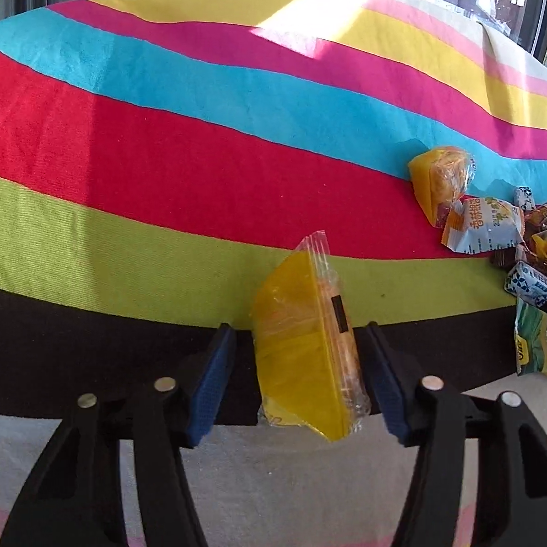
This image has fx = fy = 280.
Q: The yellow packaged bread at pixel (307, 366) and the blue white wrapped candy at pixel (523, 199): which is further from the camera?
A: The blue white wrapped candy
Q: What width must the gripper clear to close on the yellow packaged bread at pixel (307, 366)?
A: 3.6 cm
